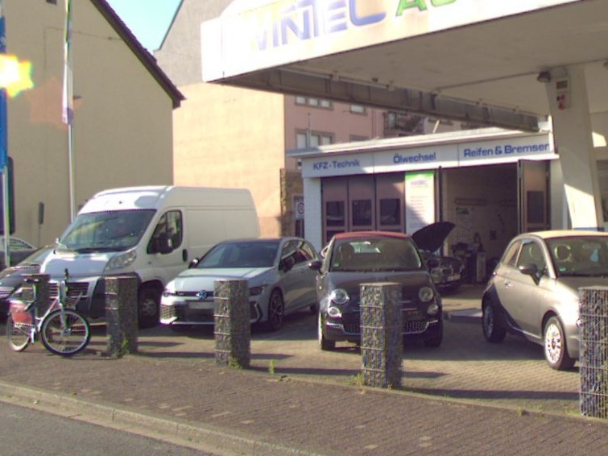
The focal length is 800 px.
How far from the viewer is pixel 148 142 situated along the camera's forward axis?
36.1 m

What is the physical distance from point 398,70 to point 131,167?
24.7 meters

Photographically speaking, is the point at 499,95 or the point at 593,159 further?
the point at 499,95

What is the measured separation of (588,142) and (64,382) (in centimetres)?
802

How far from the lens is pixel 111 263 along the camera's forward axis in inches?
543

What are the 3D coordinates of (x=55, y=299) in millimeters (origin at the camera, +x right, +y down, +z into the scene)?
(-3346, 947, 11382)

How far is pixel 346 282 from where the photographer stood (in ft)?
33.8

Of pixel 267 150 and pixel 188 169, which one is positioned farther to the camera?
pixel 188 169

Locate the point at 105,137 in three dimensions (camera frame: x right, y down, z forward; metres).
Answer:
(-8.17, -3.65, 34.57)

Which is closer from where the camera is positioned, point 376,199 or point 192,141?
point 376,199

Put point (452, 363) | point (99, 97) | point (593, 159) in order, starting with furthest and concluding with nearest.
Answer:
point (99, 97), point (593, 159), point (452, 363)

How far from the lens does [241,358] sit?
30.8 ft

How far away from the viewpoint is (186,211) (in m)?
15.1

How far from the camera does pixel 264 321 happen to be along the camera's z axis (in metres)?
12.3

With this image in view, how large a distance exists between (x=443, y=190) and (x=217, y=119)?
2514 cm

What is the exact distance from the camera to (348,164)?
23962mm

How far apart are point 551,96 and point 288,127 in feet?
90.7

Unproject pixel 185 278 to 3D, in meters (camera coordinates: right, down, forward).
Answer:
(-1.81, 0.77, 12.84)

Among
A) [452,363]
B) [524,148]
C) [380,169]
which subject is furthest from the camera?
[380,169]

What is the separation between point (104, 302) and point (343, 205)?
1394cm

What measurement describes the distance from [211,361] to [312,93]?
4.59 m

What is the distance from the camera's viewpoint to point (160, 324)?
493 inches

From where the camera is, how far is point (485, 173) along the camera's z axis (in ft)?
79.3
